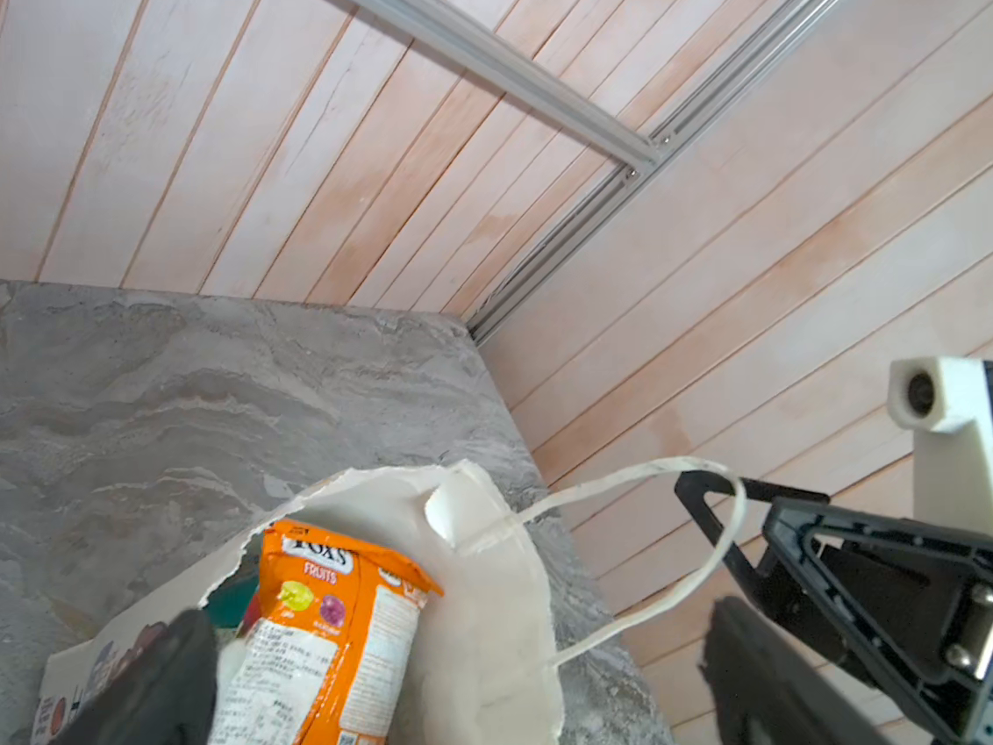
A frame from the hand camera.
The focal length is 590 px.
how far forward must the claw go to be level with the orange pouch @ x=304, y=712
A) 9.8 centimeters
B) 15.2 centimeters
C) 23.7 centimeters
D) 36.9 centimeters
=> A
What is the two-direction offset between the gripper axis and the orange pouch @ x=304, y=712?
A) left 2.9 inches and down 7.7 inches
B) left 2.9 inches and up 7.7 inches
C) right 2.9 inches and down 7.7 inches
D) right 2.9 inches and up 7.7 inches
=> A
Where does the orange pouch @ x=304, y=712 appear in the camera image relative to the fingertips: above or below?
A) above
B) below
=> B
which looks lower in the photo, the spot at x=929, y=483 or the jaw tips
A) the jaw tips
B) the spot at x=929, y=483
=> A
